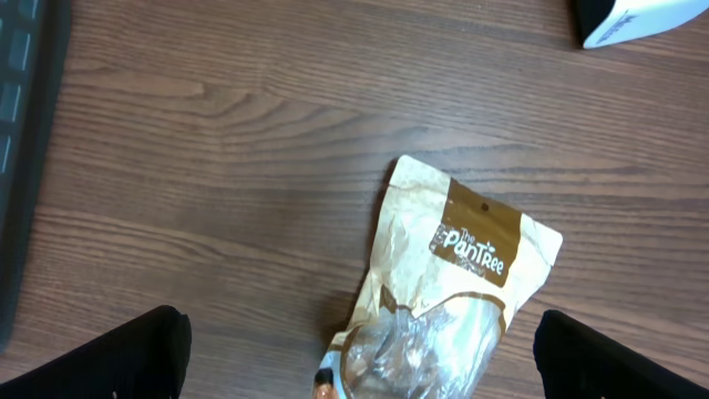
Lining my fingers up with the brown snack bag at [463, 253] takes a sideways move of 0.08 meters to the right.
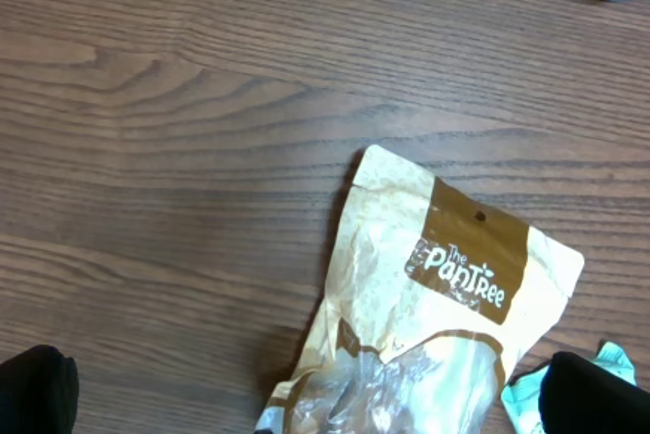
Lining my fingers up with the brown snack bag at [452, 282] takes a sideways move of 0.08 meters to the right.
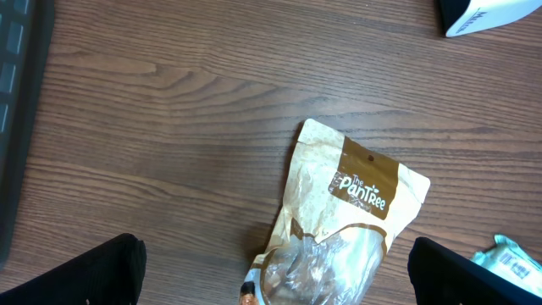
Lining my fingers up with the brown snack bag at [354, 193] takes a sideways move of 0.08 meters to the right.
